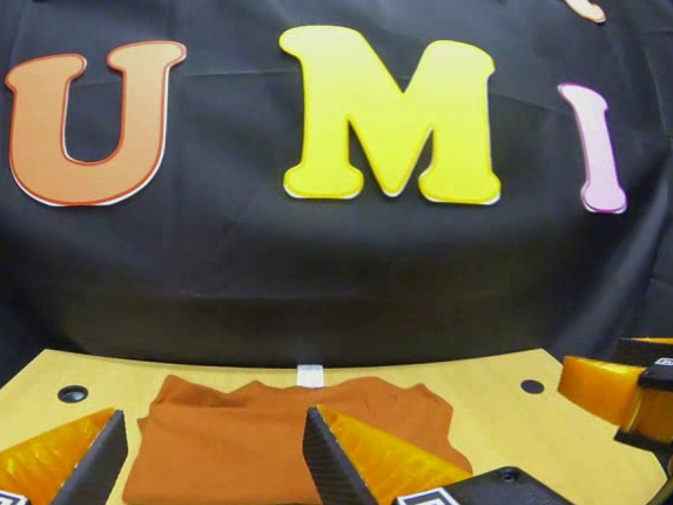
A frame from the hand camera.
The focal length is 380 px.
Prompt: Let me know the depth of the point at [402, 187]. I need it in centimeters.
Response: 52.4 centimeters

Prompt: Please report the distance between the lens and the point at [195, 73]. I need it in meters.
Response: 0.434 meters

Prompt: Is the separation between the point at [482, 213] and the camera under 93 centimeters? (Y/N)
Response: Y

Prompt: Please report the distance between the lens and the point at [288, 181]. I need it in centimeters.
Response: 48.4 centimeters

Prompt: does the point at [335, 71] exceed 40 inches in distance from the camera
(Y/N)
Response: N

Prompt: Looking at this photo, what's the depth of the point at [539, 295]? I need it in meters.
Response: 0.633 meters

